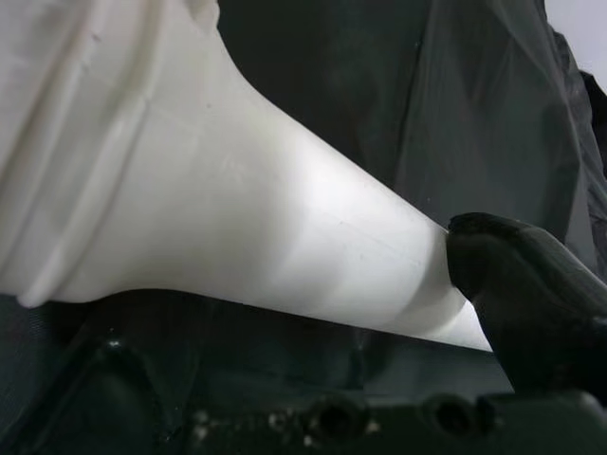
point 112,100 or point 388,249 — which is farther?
point 388,249

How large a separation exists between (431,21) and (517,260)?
0.201 meters

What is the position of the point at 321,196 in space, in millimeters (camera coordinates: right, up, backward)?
(2, 5, -71)

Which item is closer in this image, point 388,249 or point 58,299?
point 58,299

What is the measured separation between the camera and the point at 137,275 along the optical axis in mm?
62

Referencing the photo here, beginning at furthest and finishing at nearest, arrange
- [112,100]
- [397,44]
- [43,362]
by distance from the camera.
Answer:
1. [397,44]
2. [43,362]
3. [112,100]

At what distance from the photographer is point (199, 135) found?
6.0cm

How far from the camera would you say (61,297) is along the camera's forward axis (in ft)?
0.205

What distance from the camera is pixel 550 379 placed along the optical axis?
6.3 centimetres

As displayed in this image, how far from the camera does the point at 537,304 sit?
0.065 meters

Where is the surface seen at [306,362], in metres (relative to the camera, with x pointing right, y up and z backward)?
(-0.001, -0.041, -0.115)

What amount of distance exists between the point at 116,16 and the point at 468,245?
0.079m

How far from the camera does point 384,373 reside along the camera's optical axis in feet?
0.455

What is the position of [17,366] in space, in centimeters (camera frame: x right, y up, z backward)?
(-6.2, -3.0, -8.1)

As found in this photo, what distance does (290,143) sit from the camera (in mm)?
70

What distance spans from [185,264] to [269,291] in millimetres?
18

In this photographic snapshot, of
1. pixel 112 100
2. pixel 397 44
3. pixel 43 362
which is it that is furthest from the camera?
pixel 397 44

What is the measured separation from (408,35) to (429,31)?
0.083 ft

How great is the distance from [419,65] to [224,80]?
6.87 inches

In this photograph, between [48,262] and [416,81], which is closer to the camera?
[48,262]

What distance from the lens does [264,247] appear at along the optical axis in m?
0.067

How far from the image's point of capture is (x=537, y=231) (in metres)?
0.077
